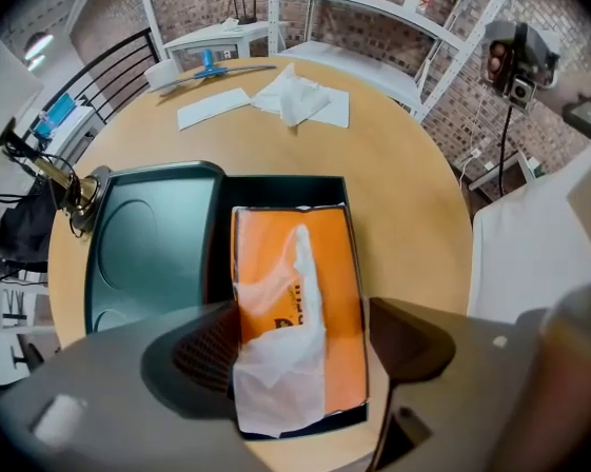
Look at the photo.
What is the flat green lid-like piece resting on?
The round table

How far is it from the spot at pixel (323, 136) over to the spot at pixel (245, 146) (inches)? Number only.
5.9

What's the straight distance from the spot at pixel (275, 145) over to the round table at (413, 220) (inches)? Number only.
11.0

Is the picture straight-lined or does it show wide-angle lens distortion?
Wide-angle lens distortion

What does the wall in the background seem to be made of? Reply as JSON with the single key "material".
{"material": "brick"}

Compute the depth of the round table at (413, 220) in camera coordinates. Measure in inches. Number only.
9.5

